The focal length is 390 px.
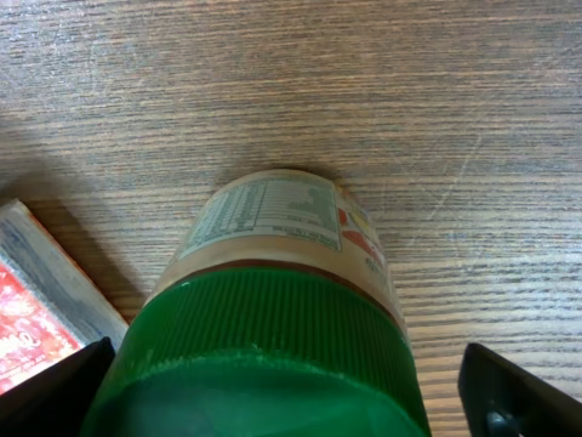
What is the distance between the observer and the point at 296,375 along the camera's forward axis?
0.059 metres

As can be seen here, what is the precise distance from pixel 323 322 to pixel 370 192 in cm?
7.7

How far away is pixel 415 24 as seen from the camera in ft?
0.366

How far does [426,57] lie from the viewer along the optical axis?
0.378ft

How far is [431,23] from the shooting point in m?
0.111

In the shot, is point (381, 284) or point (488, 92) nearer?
point (381, 284)

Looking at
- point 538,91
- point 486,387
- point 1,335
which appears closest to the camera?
point 486,387

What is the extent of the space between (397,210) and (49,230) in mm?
130

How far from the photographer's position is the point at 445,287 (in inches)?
5.93

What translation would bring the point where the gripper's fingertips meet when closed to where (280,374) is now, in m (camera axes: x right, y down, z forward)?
(0.000, -0.011, -0.036)

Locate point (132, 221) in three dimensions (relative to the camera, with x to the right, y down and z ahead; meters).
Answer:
(-0.059, 0.001, 0.145)

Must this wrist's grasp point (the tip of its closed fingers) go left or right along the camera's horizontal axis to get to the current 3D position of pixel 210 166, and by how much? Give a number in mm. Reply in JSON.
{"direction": "left", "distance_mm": 26}

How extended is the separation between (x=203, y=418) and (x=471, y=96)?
11.3 centimetres

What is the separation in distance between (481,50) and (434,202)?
49 millimetres

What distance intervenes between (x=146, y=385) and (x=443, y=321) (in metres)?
0.129

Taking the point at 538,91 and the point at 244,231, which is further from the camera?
the point at 538,91

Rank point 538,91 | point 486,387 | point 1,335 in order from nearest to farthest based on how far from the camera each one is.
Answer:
point 486,387, point 538,91, point 1,335

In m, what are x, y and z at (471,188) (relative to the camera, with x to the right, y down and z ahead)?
(0.061, -0.010, 0.133)

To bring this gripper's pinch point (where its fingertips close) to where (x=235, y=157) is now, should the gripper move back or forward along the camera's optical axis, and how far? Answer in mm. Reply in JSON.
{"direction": "forward", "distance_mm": 37}

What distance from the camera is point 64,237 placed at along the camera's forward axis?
150mm

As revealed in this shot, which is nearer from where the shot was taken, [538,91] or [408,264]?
[538,91]

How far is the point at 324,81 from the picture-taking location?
120 millimetres

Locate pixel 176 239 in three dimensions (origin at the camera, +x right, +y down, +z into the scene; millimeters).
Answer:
(-43, 8, 147)

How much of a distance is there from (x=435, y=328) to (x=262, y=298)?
0.377 feet

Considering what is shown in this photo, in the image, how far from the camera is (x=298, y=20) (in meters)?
0.113

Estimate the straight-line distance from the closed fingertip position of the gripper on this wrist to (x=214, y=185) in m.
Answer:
0.068

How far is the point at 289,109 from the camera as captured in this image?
12.4 cm
